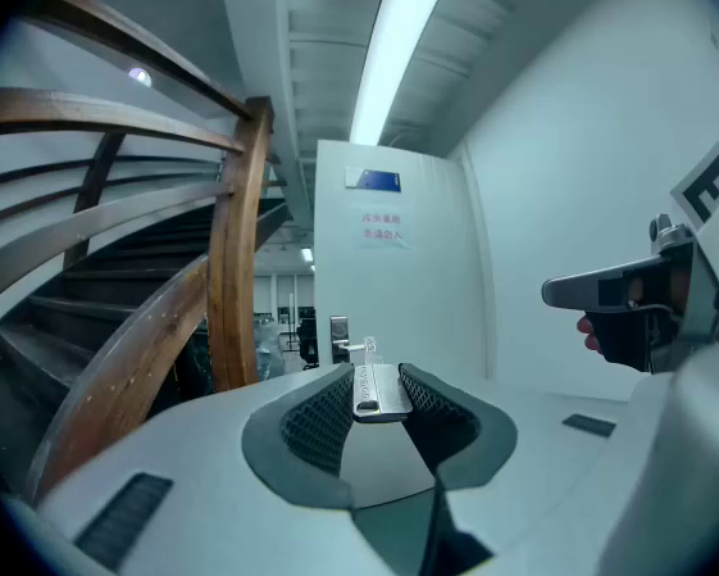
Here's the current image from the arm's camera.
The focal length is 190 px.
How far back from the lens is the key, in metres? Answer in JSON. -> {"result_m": 0.096}
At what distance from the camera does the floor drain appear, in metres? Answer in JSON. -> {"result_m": null}
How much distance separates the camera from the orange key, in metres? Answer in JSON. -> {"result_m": null}
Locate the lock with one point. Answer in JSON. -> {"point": [340, 336]}
